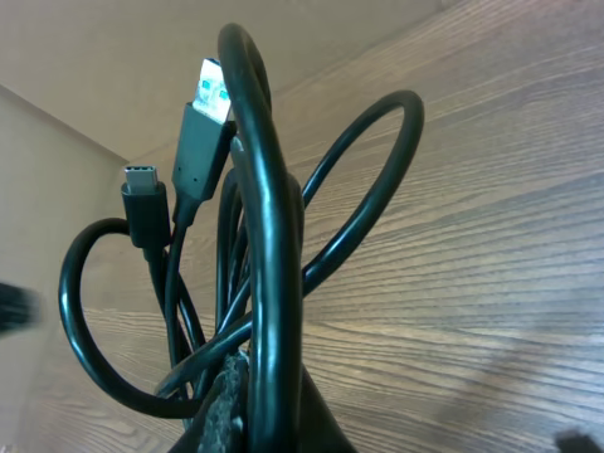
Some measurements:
Depth-wise, how much farther is pixel <318, 335> than pixel <149, 179>? Give it in cm. Roughly is fine. Digits only.
31
Tell me how far it is between pixel <126, 267> and pixel <356, 300>. Give it in cm. Roughly is fine. Digits only.
54
Let me know whether pixel <394, 198> is farther from the camera than 70 cm.
no
How far off is pixel <126, 267> from whoever took this picture? Give it in cm. Roughly is fine. Digits only.
78
Between pixel <149, 179> and pixel <584, 87>, how far is it? Give it in cm. Roughly is fine. Digits only.
37
Based on this photo, what's the distance between pixel <394, 198> and pixel <365, 370>? Give it in cm. Roughly is fine. Digits only.
17
Need depth of pixel <356, 300> from the camera. Give it in cm. Roughly is fine. Digits only.
40
